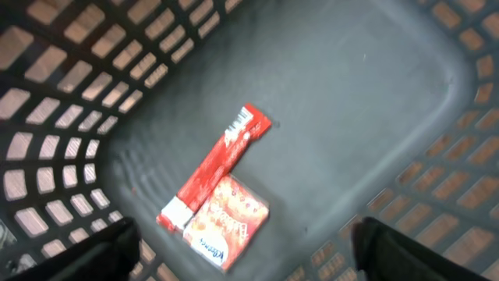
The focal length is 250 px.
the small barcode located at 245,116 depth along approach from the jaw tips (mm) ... 176
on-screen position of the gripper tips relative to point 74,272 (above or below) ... above
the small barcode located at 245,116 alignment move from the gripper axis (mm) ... left 4 / down 21
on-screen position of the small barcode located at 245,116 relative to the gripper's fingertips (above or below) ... above
